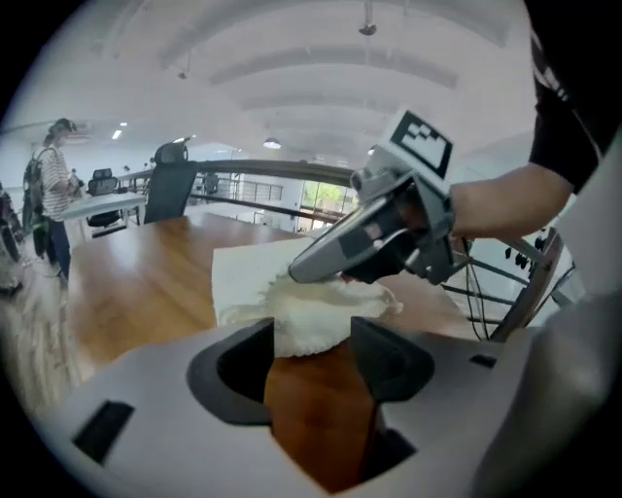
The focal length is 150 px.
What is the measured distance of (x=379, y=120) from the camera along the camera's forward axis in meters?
3.191

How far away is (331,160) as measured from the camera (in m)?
5.857

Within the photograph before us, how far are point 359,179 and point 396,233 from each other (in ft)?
0.247

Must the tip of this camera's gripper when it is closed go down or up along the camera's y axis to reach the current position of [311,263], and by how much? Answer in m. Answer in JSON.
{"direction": "up", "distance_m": 0.040}

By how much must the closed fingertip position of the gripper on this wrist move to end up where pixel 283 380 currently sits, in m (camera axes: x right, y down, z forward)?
(-0.036, 0.073, -0.001)

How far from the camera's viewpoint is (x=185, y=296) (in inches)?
6.70

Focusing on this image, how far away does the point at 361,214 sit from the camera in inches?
4.52

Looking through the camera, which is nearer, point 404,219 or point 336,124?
point 404,219

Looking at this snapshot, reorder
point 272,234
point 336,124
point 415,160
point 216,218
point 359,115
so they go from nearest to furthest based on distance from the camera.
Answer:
1. point 415,160
2. point 272,234
3. point 216,218
4. point 359,115
5. point 336,124

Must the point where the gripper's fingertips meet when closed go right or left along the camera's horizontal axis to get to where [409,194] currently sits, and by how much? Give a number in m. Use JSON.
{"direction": "right", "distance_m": 0.073}

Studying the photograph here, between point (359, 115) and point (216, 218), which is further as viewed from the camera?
point (359, 115)

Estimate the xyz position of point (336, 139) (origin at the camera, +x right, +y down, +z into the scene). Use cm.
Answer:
(90.3, -402.0, 470.7)

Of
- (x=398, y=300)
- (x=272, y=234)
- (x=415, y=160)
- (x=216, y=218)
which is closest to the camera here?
(x=415, y=160)

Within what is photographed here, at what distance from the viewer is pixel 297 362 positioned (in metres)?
0.130

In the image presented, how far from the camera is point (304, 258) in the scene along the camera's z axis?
0.125 metres

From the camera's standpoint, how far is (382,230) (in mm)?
113

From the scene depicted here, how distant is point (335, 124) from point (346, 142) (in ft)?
3.458

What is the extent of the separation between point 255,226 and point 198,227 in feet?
0.706

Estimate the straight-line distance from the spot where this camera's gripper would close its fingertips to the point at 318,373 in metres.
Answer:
0.075

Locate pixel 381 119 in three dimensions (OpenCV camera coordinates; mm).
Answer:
(1953, -3640, 3134)

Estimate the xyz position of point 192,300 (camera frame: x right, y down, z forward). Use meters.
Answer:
(-0.171, 0.076, 0.169)

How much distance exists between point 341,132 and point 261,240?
5.604 metres

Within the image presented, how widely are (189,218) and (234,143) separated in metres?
5.442

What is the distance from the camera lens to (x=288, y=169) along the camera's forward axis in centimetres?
61.1

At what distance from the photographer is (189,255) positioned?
0.271m

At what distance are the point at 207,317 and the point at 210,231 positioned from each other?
0.371 metres
